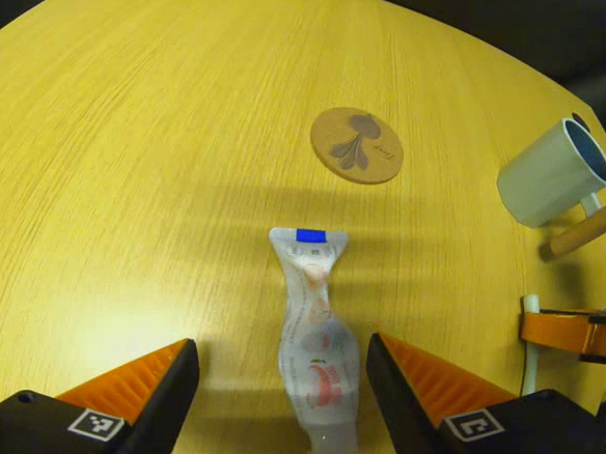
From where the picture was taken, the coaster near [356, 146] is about 0.247 meters away.
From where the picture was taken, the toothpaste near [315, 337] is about 0.164 meters away.
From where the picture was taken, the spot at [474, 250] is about 0.237 meters away.
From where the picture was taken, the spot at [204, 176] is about 0.212 meters away.
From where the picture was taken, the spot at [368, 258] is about 0.214 meters away.
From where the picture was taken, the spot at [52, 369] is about 0.137 meters away.
